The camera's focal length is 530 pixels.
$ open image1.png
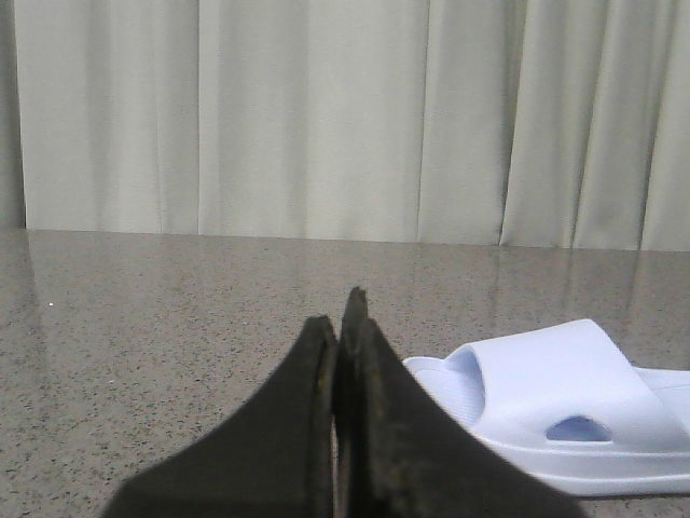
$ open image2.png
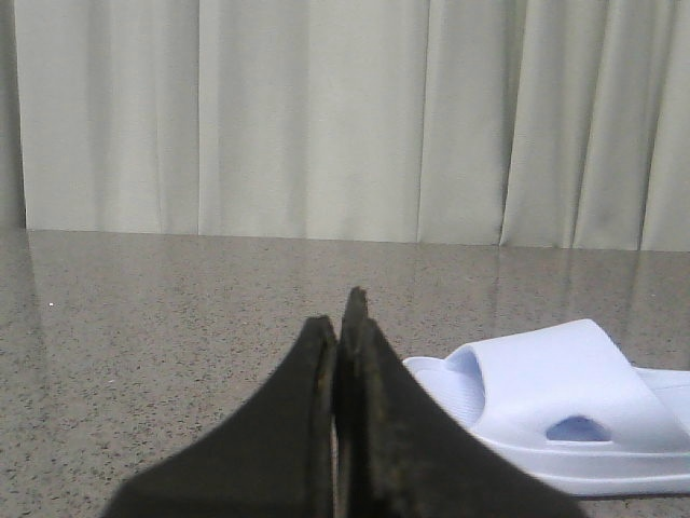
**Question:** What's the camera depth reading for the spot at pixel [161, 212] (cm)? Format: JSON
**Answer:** {"result_cm": 74.9}

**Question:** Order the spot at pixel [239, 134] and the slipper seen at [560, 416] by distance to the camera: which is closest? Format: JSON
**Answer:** {"result": "slipper seen at [560, 416]"}

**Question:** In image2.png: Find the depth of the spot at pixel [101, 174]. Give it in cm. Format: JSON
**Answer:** {"result_cm": 73.8}

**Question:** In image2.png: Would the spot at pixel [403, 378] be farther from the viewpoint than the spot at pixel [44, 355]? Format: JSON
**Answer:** {"result": false}

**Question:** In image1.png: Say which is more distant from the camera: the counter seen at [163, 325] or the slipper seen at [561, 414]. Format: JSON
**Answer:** {"result": "counter"}

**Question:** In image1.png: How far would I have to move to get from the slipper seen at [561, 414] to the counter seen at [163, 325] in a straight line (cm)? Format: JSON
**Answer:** {"result_cm": 32.2}

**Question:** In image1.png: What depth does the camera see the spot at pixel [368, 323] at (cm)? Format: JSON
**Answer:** {"result_cm": 11.7}

